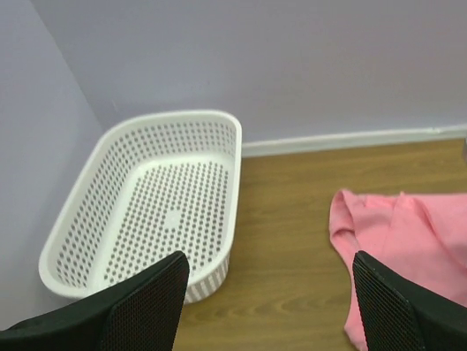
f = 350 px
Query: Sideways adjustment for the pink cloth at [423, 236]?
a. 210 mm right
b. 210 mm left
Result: a.
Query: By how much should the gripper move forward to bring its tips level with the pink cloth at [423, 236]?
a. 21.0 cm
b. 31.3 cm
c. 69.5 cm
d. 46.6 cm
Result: a.
